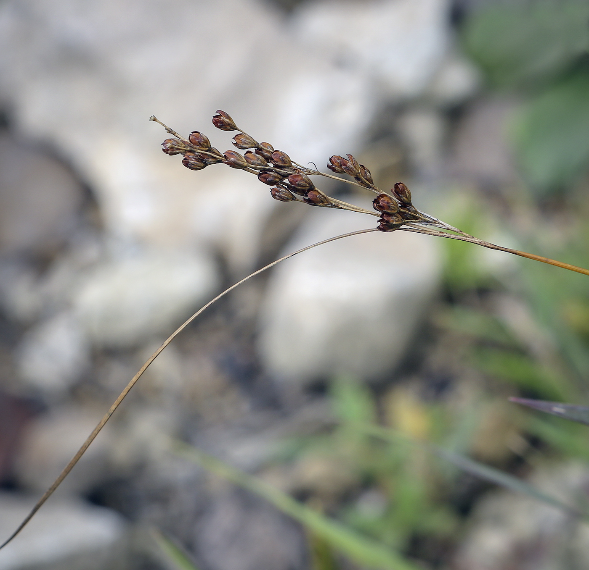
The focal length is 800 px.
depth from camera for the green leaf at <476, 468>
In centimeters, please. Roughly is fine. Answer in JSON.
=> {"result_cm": 12}
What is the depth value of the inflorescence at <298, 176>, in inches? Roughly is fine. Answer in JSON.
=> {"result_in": 4}
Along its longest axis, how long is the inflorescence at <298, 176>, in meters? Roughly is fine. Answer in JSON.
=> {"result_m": 0.04}
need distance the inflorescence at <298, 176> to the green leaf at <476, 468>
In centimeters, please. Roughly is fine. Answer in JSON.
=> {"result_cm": 5}
